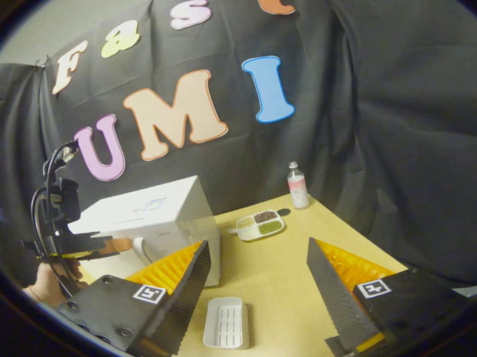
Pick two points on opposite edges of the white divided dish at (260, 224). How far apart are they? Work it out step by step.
Real size ≈ 16.7 cm
Edges: (235, 233), (282, 218)
Apparent size = √((282 - 235)² + (233 - 218)²) = 49 px
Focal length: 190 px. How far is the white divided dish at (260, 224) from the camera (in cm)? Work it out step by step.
Depth = focal length · real size / apparent size = 190 · 16.7 / 49 = 64.8 cm
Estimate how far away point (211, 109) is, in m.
0.691
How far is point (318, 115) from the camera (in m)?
0.758
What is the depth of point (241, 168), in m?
0.772
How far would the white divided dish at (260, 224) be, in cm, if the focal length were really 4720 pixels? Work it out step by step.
Depth = focal length · real size / apparent size = 4720 · 16.7 / 49 = 1608.7 cm
